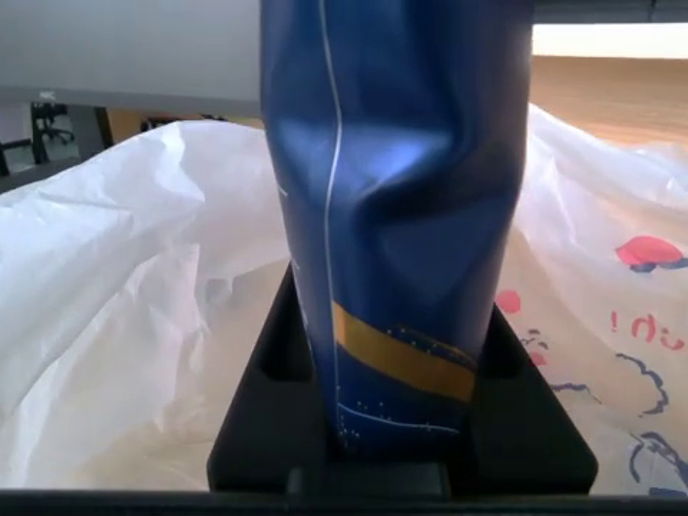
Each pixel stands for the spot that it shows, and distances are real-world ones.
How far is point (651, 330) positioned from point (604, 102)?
0.224 meters

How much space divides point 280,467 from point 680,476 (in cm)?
19.9

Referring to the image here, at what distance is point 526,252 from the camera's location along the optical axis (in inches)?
9.90

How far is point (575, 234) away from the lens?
23.4cm

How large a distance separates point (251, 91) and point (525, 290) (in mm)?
299

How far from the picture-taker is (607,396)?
0.765 feet

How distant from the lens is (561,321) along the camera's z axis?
26.7cm

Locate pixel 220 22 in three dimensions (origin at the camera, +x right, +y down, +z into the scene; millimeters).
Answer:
(-113, -216, 425)

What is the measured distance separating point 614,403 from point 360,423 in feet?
0.699

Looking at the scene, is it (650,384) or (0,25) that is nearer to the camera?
(650,384)

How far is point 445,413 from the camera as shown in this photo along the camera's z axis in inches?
2.65

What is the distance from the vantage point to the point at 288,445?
6.8cm

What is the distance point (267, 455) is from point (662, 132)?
41.9cm

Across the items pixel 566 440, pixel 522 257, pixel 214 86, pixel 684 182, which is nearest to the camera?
pixel 566 440

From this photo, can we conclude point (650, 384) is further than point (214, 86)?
No

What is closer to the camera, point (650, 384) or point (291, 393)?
point (291, 393)

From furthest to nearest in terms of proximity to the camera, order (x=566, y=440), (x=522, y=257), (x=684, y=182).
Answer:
(x=522, y=257) > (x=684, y=182) > (x=566, y=440)

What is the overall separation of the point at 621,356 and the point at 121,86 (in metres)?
0.488

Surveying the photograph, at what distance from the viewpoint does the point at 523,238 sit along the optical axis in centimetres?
24.5

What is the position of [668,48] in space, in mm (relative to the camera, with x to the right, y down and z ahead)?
(182, -118, 261)

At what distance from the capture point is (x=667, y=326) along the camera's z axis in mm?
228

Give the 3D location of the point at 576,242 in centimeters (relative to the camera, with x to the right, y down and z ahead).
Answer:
(11.8, -0.8, 23.6)

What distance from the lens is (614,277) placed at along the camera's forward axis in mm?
243
